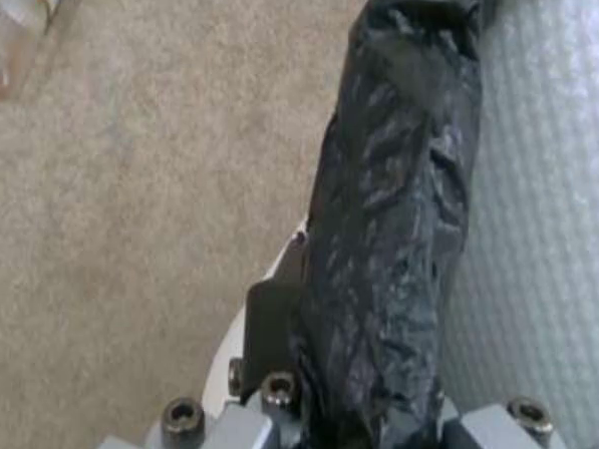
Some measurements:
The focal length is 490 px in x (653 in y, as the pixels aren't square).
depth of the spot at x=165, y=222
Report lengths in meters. about 0.448 meters
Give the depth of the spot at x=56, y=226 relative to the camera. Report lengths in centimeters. about 41.6 centimeters
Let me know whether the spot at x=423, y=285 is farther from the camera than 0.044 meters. yes
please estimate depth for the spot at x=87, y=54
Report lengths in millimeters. about 503 millimeters
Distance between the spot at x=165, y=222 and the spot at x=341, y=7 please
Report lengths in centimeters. about 33.9 centimeters
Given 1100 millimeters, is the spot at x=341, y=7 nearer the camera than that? yes
